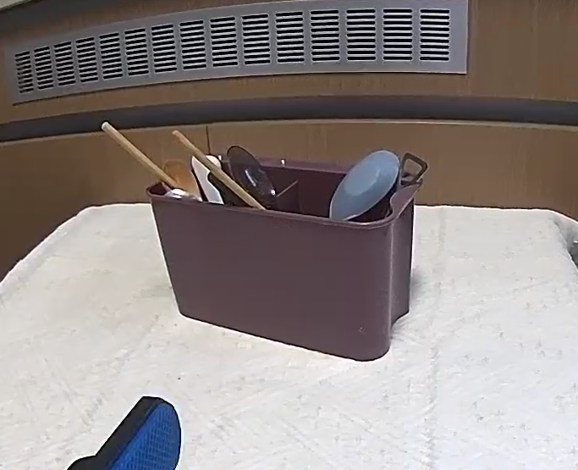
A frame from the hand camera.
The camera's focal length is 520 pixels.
The camera's distance to the surface at <271, 404> comes out to thirty-two centimetres.
From the viewpoint of this photo, the surface at <432, 289> is forty-one centimetres away.
From the viewpoint of this photo, the surface at <281, 274> is thirty-five centimetres away.
The scene depth at the surface at <557, 332> is thirty-four centimetres.
In camera coordinates, the surface at <311, 73> has a depth of fifty-three centimetres.
The segment joining the surface at <315, 280> and the surface at <311, 73> has a length of twenty-eight centimetres.
For the surface at <315, 280> versus the surface at <156, 406>, closer to the camera is the surface at <156, 406>.
